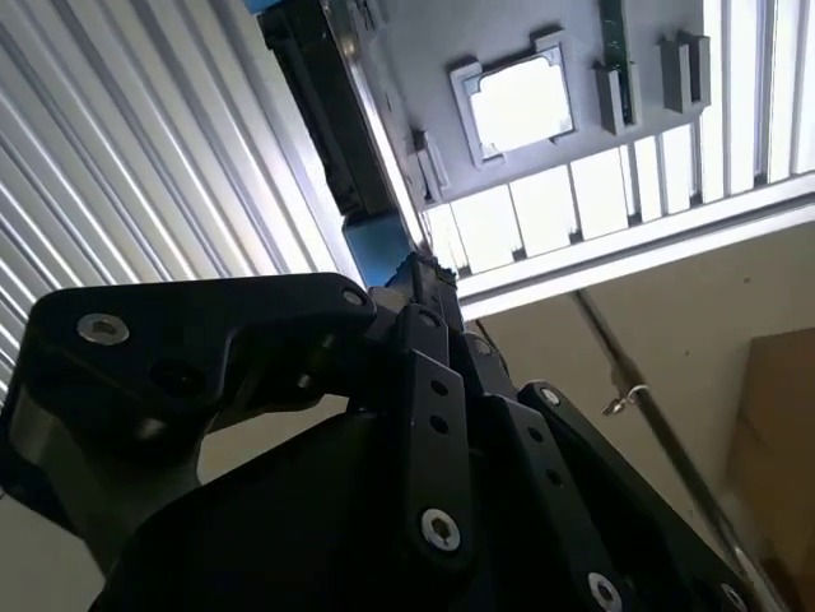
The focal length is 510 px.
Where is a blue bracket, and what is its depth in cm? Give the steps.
Location: (383, 255)
Endpoints: (354, 259), (408, 238)
Apparent size = √((408 − 354)² + (259 − 238)²) = 58 px
Real size ≈ 2.0 cm
Depth = focal length × real size / apparent size = 510 × 2.0 / 58 = 17.6 cm
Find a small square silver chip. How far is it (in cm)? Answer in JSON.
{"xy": [521, 103], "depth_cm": 27.3}
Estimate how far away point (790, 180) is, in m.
0.317
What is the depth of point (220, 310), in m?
0.089
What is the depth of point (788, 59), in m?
0.280
